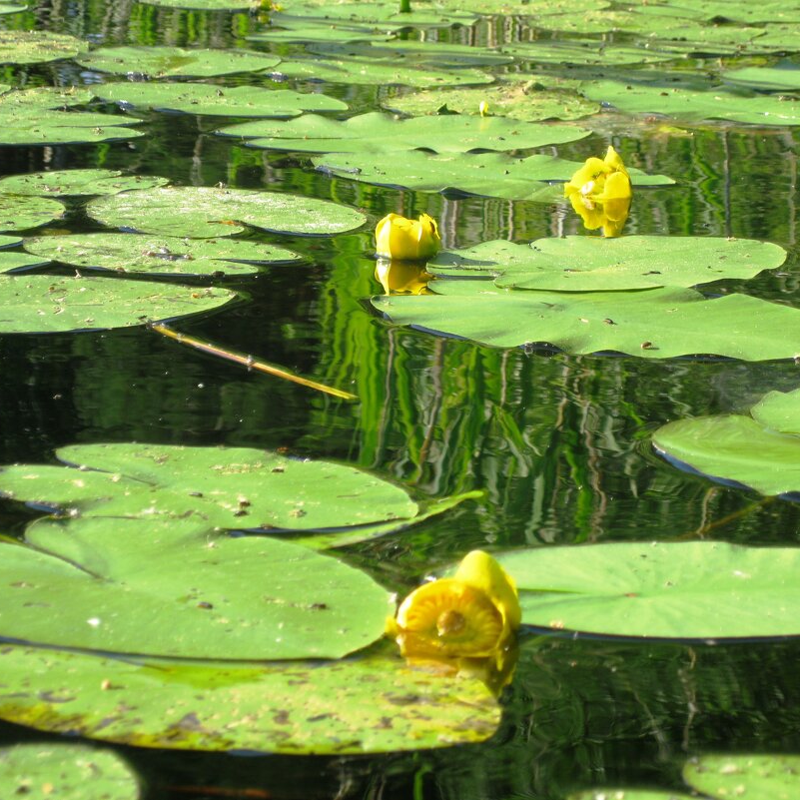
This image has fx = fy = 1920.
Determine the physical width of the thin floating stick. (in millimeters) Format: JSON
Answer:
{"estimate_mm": 6}
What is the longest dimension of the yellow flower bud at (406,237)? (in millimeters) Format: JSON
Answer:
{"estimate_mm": 44}
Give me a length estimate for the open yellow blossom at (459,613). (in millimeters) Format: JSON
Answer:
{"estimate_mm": 58}
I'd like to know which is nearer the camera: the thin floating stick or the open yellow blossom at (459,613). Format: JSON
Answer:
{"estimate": "open yellow blossom"}
